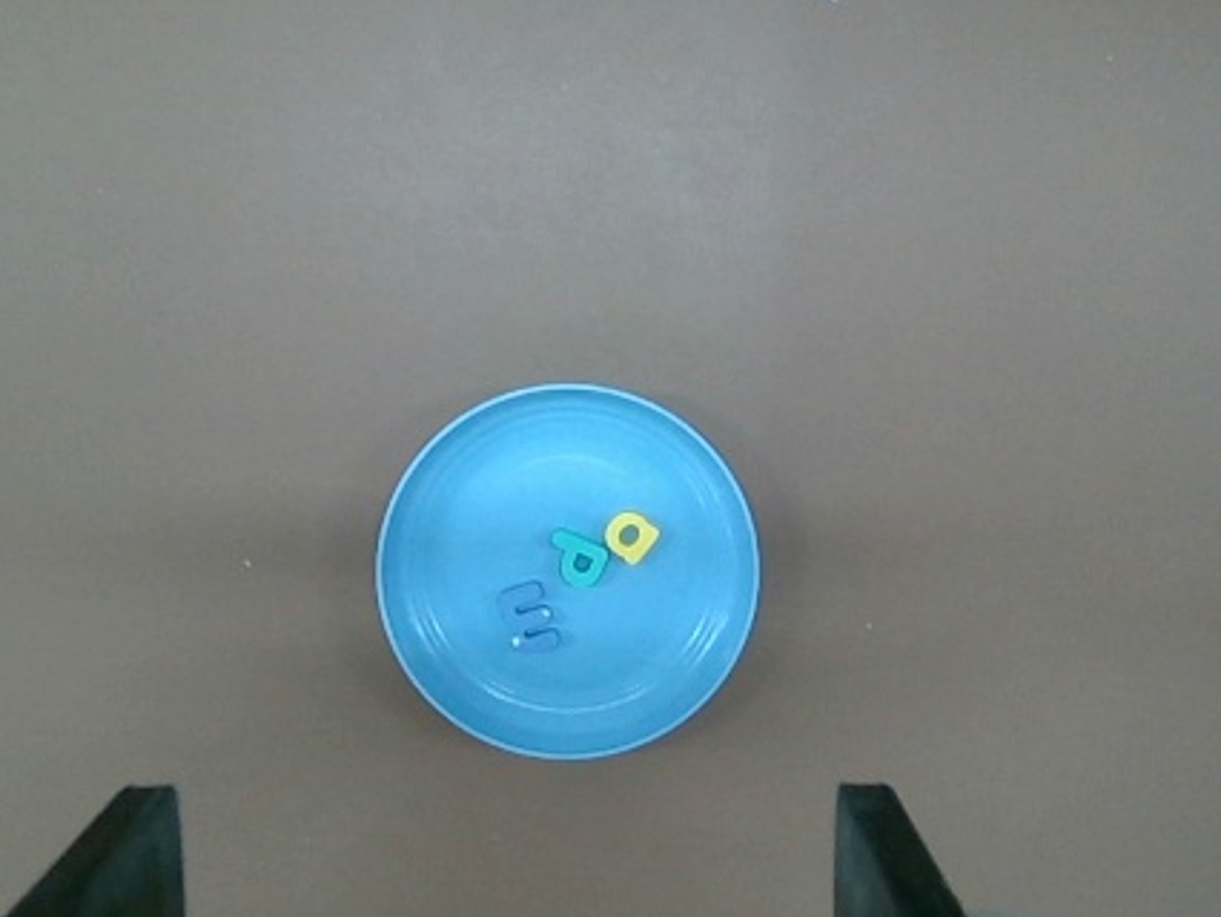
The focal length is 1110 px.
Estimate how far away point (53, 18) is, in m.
0.570
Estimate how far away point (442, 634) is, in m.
0.585
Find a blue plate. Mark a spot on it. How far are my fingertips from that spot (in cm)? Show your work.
Where the fingertips would meet: pixel (512, 810), depth ≈ 16.4 cm
Blue plate: pixel (557, 651), depth ≈ 59.0 cm
Ahead = object depth − fingertip depth = 59.0 − 16.4 = 42.6 cm
Right of the fingertips ≈ -0.3 cm
Down from the fingertips ≈ 7.6 cm
Total distance = √(ahead² + right² + down²) = √(42.6² + (-0.3)² + 7.6²) = 43.3 cm
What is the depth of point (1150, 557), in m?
0.602
